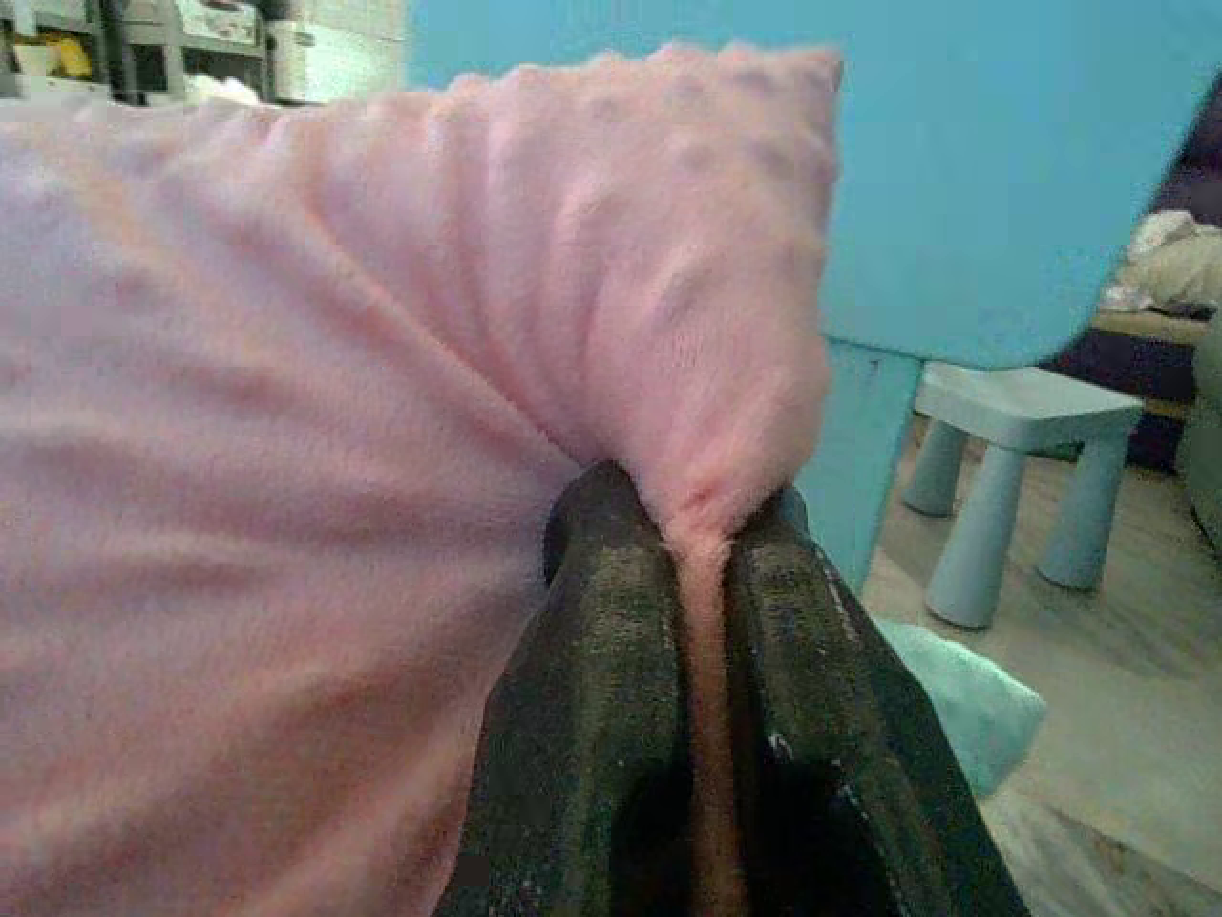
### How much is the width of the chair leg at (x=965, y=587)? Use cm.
Around 6.8 cm across.

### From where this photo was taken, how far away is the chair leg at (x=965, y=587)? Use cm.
About 100.8 cm.

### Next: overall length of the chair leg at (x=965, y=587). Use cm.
About 23.5 cm, I think.

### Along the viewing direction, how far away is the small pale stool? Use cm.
Somewhere near 95.1 cm.

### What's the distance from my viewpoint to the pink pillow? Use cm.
Somewhere near 10.7 cm.

